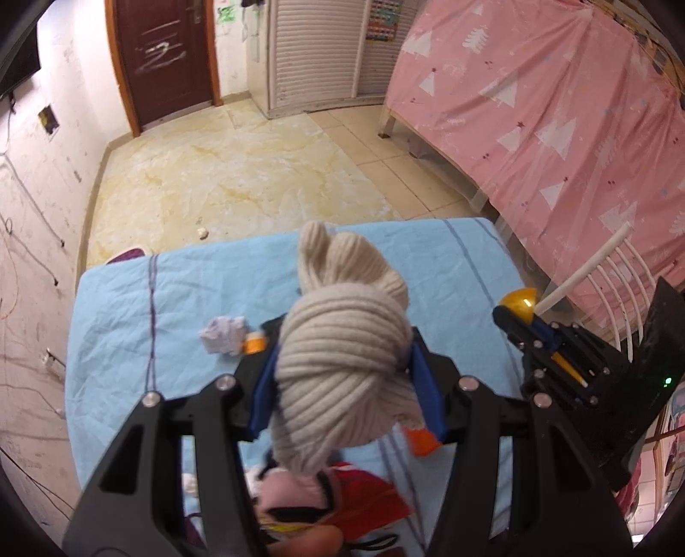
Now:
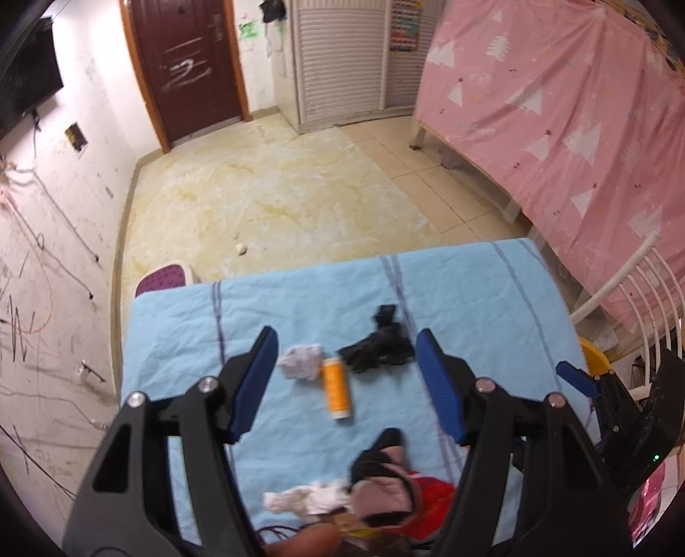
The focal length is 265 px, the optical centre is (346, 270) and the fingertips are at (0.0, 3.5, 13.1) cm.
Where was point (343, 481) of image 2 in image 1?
[261, 467]
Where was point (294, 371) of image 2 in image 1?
[216, 345]
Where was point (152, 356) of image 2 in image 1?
[91, 330]
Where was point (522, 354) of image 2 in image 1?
[475, 338]
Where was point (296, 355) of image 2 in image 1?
[217, 328]
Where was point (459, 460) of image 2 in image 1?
[398, 453]
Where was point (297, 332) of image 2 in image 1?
[225, 305]
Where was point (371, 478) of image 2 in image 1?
[284, 464]
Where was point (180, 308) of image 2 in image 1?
[120, 281]
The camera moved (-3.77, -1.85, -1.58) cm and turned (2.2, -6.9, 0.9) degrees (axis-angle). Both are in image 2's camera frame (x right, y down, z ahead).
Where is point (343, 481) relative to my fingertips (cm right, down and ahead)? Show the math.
Match in image 1: (261, 467)
Lens distortion: too large to triangulate
Depth by eye ≈ 16.4 cm
Right of the camera ≈ -0.2 cm
Down from the camera ≈ 17.1 cm
From the fingertips = (right, down, depth) − fingertips = (-0.2, 17.1, 16.4) − (0.0, 3.5, 13.1) = (-0.2, 13.6, 3.3) cm
Between the fingers? no
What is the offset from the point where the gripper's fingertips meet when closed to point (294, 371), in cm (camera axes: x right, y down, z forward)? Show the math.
Match in image 1: (216, 345)
Lens distortion: too large to triangulate
Depth by eye ≈ 22.4 cm
Right of the camera ≈ -4.7 cm
Down from the camera ≈ 9.1 cm
From the fingertips = (right, down, depth) − fingertips = (-4.7, 9.1, 22.4) − (0.0, 3.5, 13.1) = (-4.7, 5.6, 9.3) cm
Between the fingers? no
